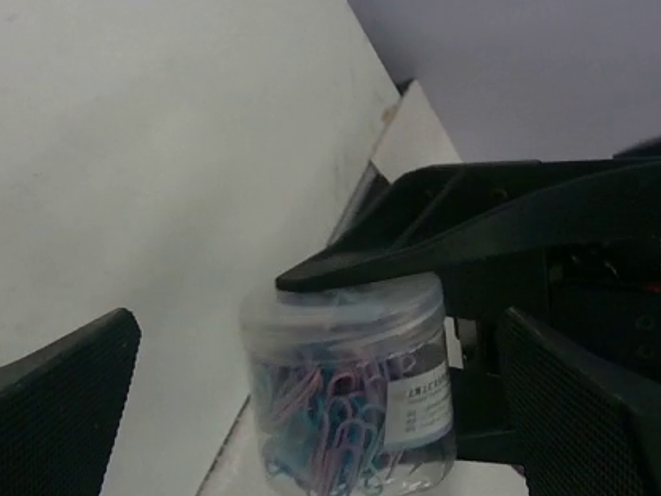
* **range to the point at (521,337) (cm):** 12.4
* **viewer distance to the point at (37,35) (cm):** 36.3
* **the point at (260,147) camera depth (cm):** 50.6
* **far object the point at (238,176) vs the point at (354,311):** point at (238,176)
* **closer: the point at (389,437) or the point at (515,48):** point at (389,437)
